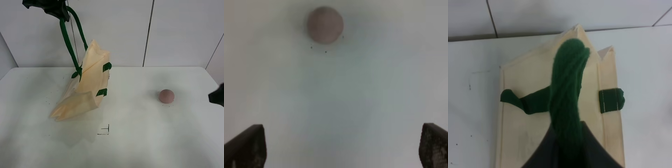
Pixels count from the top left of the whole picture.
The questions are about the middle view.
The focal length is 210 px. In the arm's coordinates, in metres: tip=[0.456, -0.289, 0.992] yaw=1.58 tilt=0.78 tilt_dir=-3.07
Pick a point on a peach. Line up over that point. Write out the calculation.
Peach: pixel (326, 24)
Spot straight below the gripper: (342, 158)
Offset right in the picture: about -0.023 m
Offset up in the picture: about 0.216 m
Picture right, in the arm's axes = (cos(yaw), sin(yaw)) = (cos(1.58), sin(1.58)) = (-0.009, 1.000)
Picture up, in the arm's axes = (-sin(yaw), cos(yaw)) = (-1.000, -0.009)
Move = offset right * picture right + offset up * picture up = -0.023 * (-0.009, 1.000) + 0.216 * (-1.000, -0.009) = (-0.216, -0.025) m
New position = tip + move = (0.456, -0.289) + (-0.216, -0.025) = (0.240, -0.314) m
Length of the move = sqrt((-0.216)^2 + (-0.025)^2) = 0.217 m
Lined up to begin with (within 0.02 m)? 0.217 >= 0.02, so no
